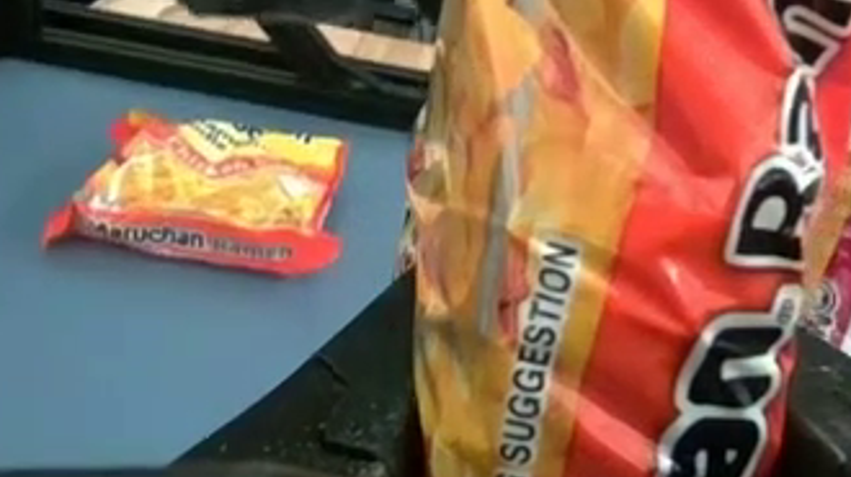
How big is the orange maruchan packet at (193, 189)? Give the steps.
Real size ≈ 11.2 cm
Edges: (91, 176), (329, 208)
Size in pixels = √((329 - 91)² + (208 - 176)²) = 240 px
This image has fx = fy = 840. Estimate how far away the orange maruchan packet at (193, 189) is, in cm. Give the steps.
Depth = focal length · real size / size in pixels = 840 · 11.2 / 240 = 39.2 cm
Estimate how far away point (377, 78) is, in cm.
58.8
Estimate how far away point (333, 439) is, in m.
0.06
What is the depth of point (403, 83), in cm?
60.9
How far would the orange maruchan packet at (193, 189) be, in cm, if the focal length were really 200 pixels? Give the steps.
Depth = focal length · real size / size in pixels = 200 · 11.2 / 240 = 9.3 cm
